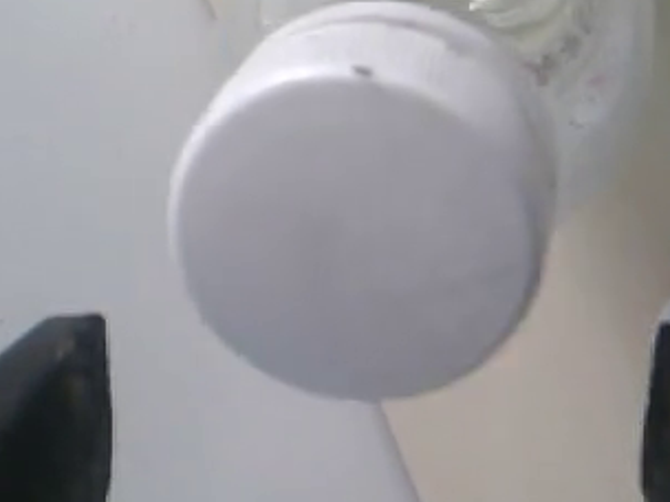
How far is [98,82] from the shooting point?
1.252ft

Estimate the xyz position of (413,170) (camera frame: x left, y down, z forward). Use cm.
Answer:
(-0.7, -0.8, 10.1)

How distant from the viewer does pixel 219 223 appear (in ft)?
0.35

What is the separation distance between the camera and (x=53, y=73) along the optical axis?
1.215 feet

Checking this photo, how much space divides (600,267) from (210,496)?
152mm

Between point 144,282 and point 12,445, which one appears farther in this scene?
point 144,282

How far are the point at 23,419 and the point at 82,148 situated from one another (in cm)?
28.6

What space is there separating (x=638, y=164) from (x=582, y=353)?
0.237 ft

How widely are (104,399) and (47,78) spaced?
10.53 inches

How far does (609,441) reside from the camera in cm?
36.8

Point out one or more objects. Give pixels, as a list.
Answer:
- bottle cap (360, 223)

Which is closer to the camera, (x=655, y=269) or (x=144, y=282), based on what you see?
(x=655, y=269)

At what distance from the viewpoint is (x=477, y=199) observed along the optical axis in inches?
3.99

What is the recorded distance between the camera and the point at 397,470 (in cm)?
44.3

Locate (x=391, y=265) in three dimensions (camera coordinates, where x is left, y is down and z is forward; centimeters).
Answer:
(-0.5, 0.1, 10.6)

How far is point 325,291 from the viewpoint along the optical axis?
0.356 feet

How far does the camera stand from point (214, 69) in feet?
1.38

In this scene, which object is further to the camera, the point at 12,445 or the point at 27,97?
the point at 27,97
